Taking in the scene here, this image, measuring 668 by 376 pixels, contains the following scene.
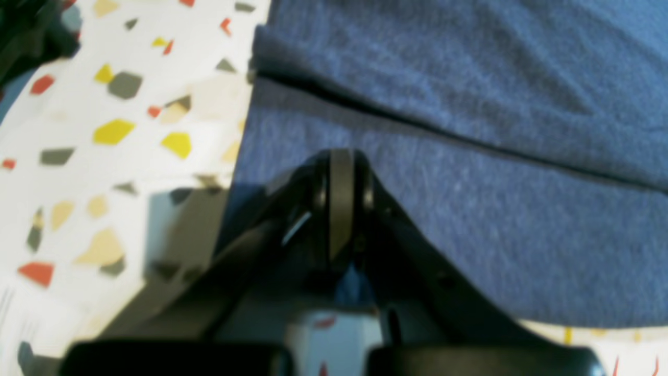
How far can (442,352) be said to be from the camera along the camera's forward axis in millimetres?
40

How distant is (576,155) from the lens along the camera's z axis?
144mm

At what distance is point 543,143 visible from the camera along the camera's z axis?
0.473 ft

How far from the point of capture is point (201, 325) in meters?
0.052

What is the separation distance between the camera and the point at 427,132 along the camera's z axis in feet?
0.445
